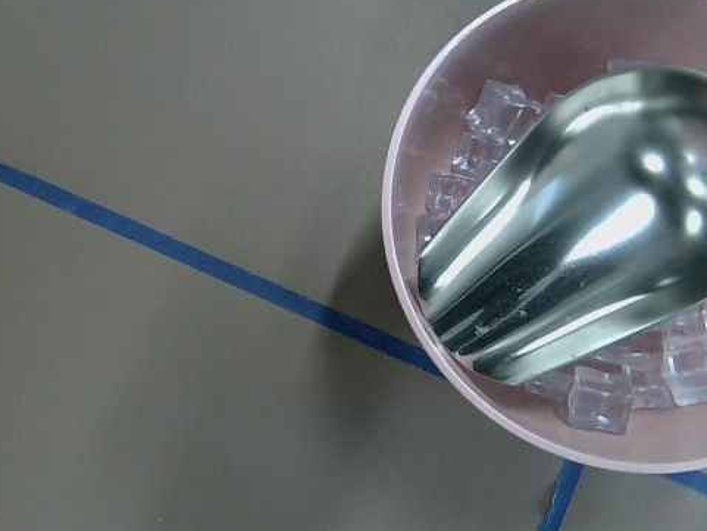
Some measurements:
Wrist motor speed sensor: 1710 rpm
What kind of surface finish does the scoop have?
Smooth, shiny and reflective
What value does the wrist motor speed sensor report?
The wrist motor speed sensor reports 1710 rpm.
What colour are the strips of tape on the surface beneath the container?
The strips of tape are blue.
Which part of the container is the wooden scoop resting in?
The scoop is metallic, not wooden.
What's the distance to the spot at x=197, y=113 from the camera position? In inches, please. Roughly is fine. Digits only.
15
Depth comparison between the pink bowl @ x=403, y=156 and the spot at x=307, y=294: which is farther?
spot at x=307, y=294
